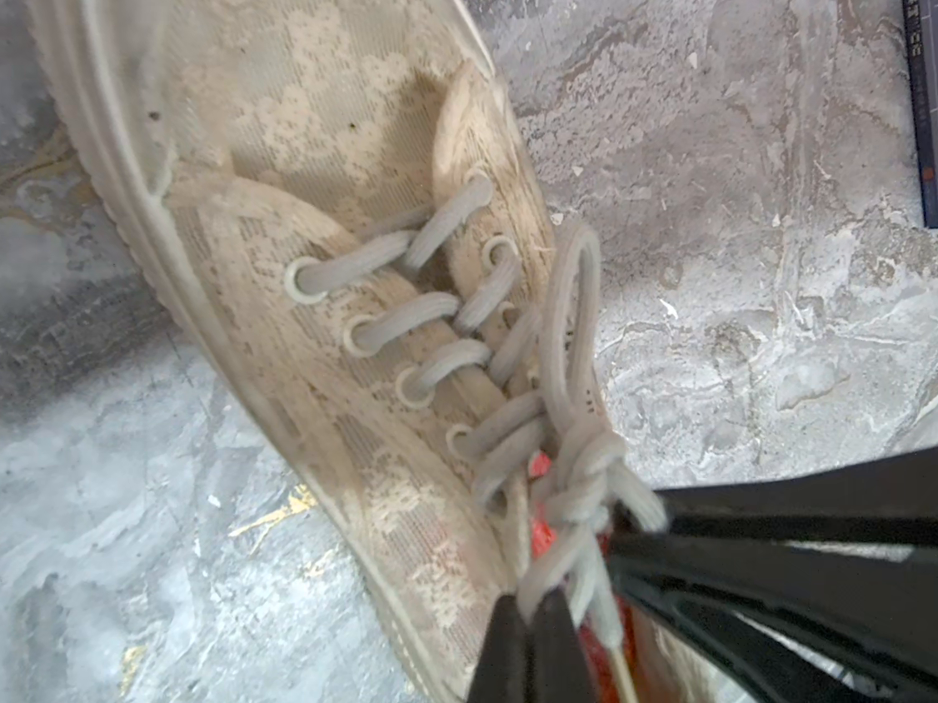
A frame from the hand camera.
Question: how much further forward from the gripper tips to the beige sneaker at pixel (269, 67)
(Unit: inches) Tell me briefly.
Answer: About 2.5 in, forward only.

Question: Where does the beige sneaker sit laterally compared with the fingertips? (Unit: inches) Tell me briefly.
Answer: 2.1 in left to line up with the beige sneaker.

